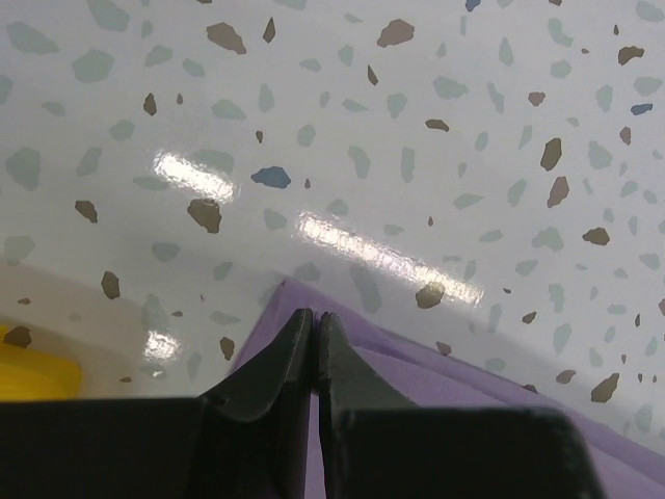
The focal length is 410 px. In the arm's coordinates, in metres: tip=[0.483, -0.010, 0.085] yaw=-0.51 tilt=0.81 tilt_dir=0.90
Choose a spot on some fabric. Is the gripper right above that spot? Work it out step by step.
Fabric: at (430, 378)
Going straight down, the gripper lands at: (299, 292)
Error right in the picture ≈ 0.078 m
Error up in the picture ≈ -0.053 m
Picture right, in the arm's axes = (cos(yaw), sin(yaw)) = (cos(-0.51), sin(-0.51)) = (0.873, -0.488)
Picture up, in the arm's axes = (-sin(yaw), cos(yaw)) = (0.488, 0.873)
Move = error right × picture right + error up × picture up = 0.078 × (0.873, -0.488) + (-0.053) × (0.488, 0.873) = (0.042, -0.084) m
Target = tip + move = (0.483, -0.010) + (0.042, -0.084) = (0.525, -0.094) m
Length of the move = √(0.042² + (-0.084)²) = 0.094 m
Lined up (within 0.02 m)? 0.094 ≥ 0.02, so no
